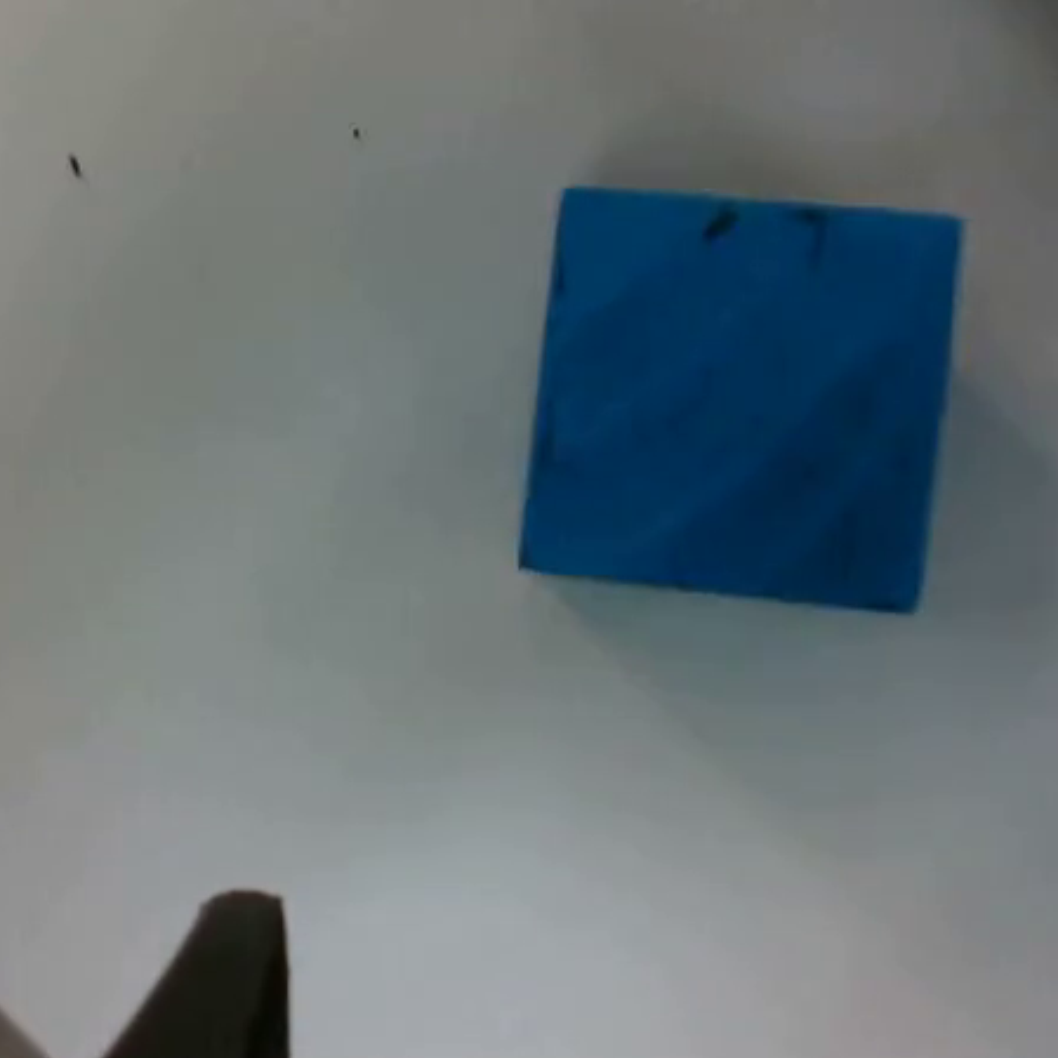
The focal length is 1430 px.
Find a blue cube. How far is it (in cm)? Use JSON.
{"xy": [750, 352], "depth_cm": 17.5}
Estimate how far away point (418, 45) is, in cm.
22.8
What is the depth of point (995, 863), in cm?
21.7
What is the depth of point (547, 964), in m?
0.227
